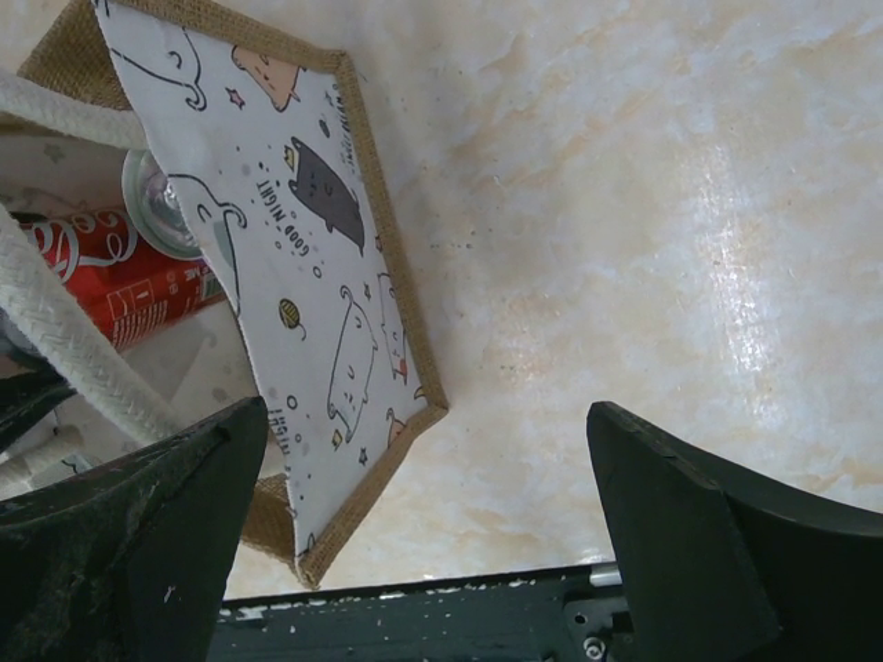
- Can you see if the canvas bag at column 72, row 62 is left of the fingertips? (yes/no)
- yes
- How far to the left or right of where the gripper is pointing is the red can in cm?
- left by 13 centimetres
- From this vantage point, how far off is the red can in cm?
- 23 centimetres
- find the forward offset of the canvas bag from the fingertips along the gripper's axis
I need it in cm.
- 11 centimetres
